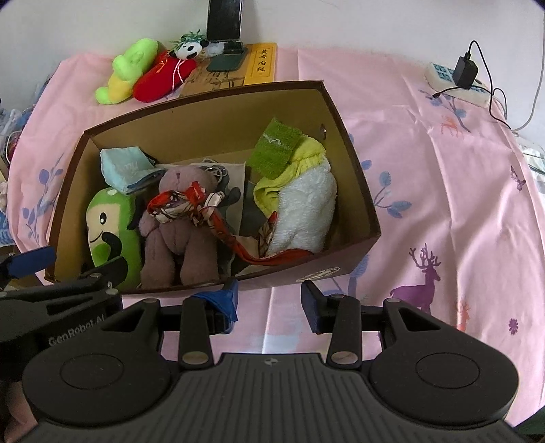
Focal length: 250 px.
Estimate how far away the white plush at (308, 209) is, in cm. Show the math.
Real size ≈ 5.6 cm
Endpoints: (279, 203), (332, 214)
Apparent size = √((332 − 279)² + (214 − 203)²) = 54 px
Depth = focal length × real size ÷ apparent size = 250 × 5.6 ÷ 54 = 25.9 cm
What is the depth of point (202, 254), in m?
0.252
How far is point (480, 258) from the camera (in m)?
0.265
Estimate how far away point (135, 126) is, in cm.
27.7
